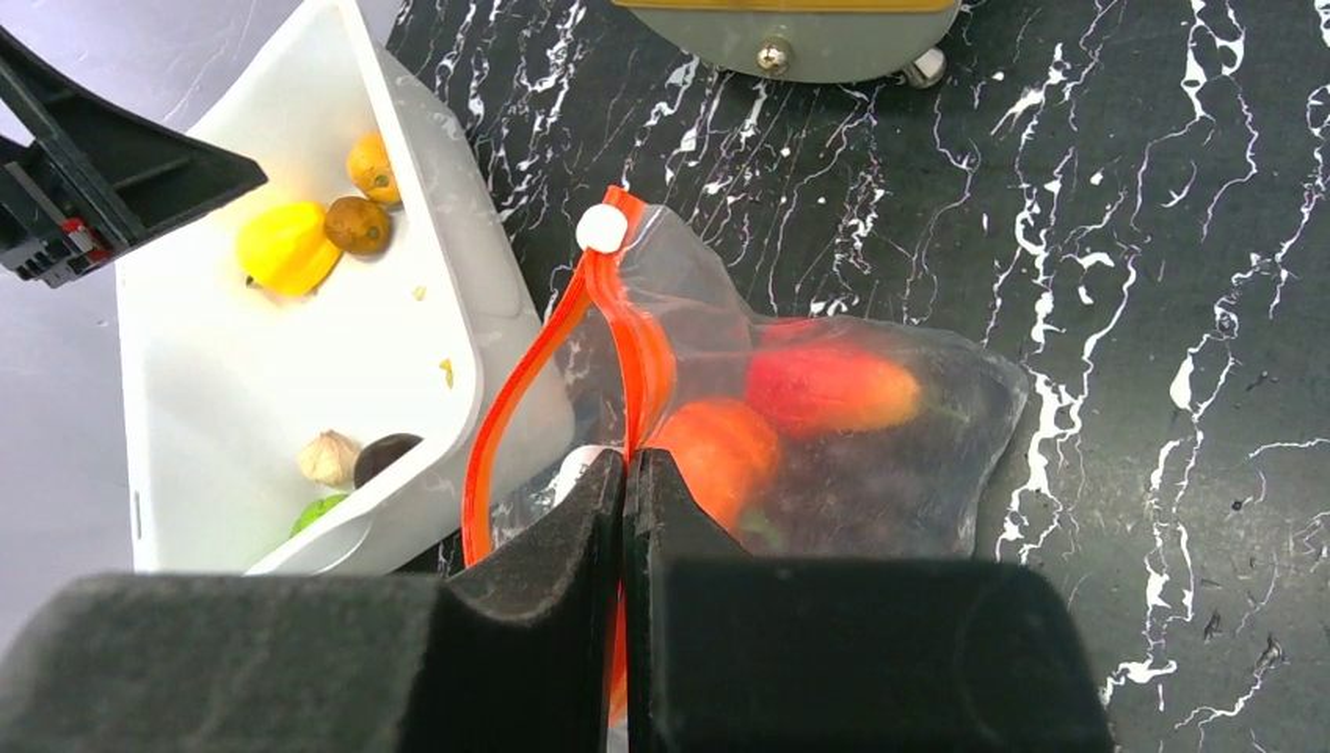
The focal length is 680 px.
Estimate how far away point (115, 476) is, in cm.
66.5
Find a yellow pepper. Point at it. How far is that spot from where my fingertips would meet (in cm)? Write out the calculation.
Where the fingertips would meet: at (627, 462), depth ~ 14.9 cm
Yellow pepper: at (289, 254), depth ~ 63.4 cm
Ahead = object depth - fingertip depth = 63.4 - 14.9 = 48.5 cm
Right of the fingertips ~ -34.5 cm
Down from the fingertips ~ -13.8 cm
Total distance = sqrt(ahead**2 + right**2 + down**2) = sqrt(48.5**2 + (-34.5)**2 + (-13.8)**2) = 61.1 cm
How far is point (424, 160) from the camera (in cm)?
45.5
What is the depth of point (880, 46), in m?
0.378
